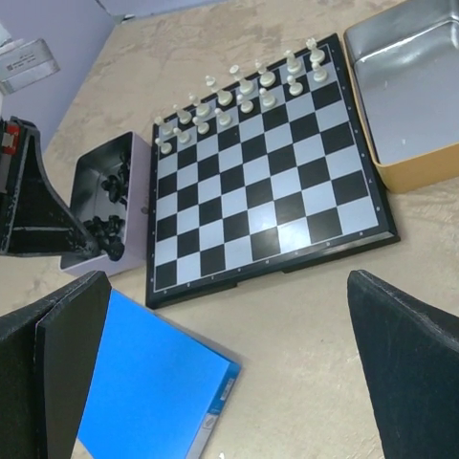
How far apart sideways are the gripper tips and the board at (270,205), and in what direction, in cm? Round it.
Right: 4 centimetres
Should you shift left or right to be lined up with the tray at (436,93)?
Right
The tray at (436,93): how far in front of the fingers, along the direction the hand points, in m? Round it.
~0.29 metres
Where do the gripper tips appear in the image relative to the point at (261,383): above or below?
Above
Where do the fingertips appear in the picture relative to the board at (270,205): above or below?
Below
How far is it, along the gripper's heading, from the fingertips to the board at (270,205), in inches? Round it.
~9 inches
